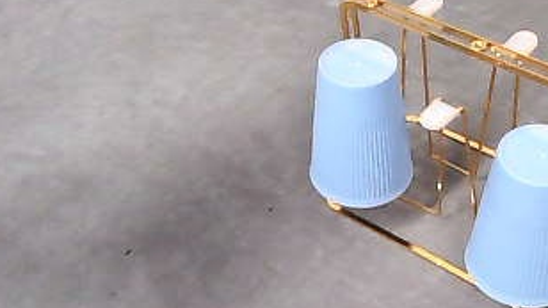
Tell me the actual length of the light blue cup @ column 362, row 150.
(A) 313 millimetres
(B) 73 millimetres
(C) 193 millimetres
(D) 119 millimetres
D
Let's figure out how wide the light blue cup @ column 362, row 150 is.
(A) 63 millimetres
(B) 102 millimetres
A
